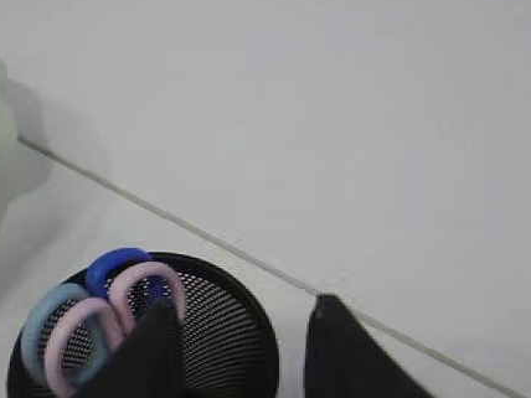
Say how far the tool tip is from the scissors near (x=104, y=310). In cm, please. 8.0 centimeters from the fingertips.
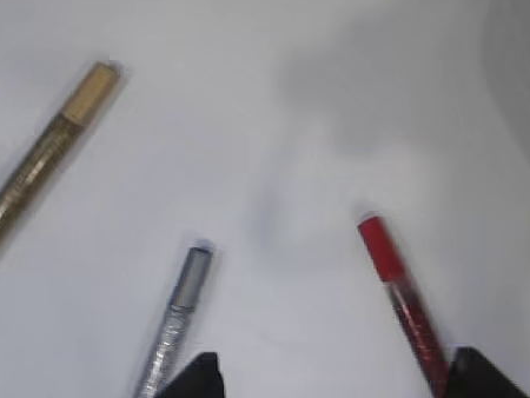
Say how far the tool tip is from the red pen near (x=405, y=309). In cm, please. 17.9 centimeters from the fingertips.
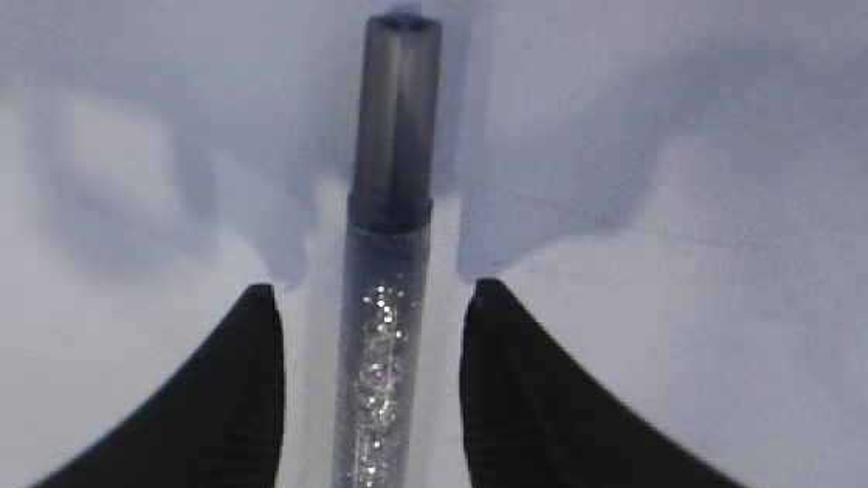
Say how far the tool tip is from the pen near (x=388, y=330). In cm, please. 1.1 centimeters from the fingertips.
